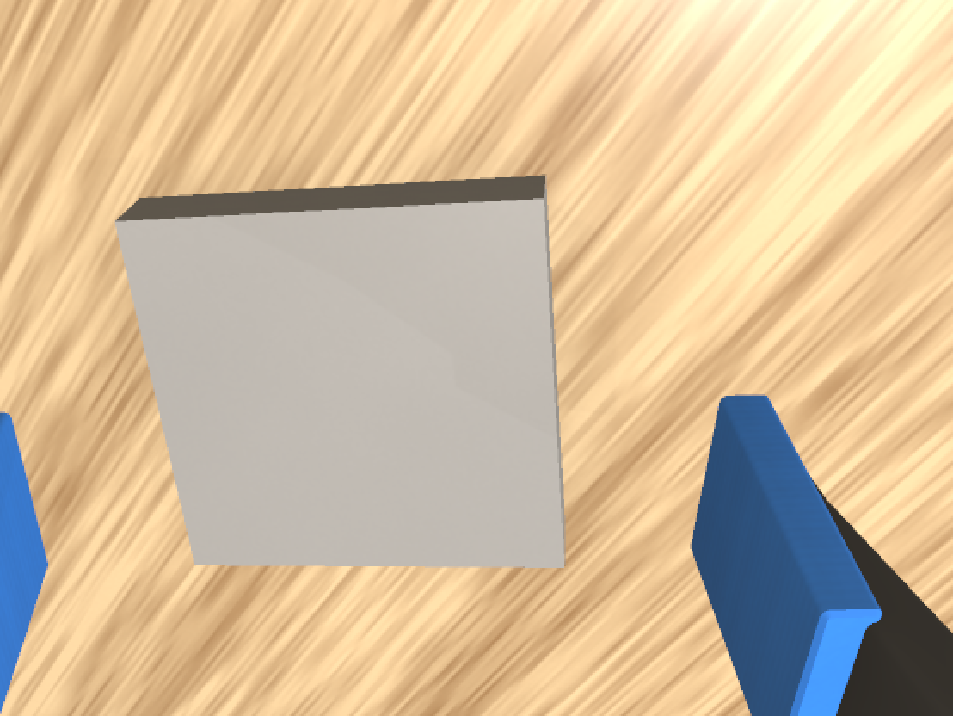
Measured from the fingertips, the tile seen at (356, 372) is 2 centimeters away.
